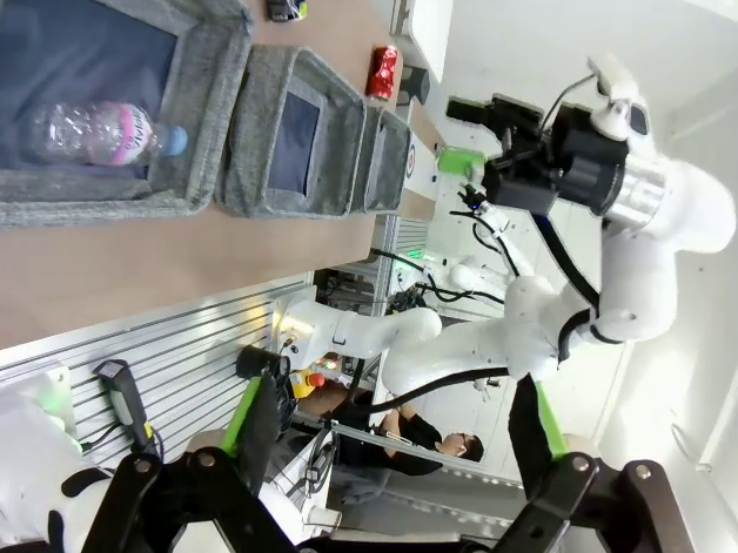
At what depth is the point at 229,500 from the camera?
0.273 ft

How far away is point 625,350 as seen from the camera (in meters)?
3.06

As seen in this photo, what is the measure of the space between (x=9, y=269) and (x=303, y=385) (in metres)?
0.95

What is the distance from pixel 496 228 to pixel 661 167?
5.967ft

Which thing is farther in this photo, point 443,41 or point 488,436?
point 488,436

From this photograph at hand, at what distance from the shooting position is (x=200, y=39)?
38.4 centimetres

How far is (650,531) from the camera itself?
0.07 m

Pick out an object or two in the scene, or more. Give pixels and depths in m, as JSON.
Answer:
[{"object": "red can", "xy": [381, 73], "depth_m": 0.899}, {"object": "pink label", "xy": [134, 134], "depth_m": 0.311}]

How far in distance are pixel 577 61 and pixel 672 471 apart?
281.6 centimetres

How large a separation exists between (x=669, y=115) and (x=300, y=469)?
11.562 feet

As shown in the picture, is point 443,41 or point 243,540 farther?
point 443,41

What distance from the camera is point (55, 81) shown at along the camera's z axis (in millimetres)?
257

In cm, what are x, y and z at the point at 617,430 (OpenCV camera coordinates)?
(197.9, 122.3, 284.0)

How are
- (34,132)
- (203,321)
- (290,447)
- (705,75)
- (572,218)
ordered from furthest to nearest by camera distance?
(572,218) → (705,75) → (290,447) → (203,321) → (34,132)

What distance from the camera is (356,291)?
2.33 metres

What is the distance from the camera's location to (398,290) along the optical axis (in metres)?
2.22

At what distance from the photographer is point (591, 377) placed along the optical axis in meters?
3.23

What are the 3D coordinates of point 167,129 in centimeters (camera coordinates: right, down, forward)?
(-20.0, -14.6, 37.4)
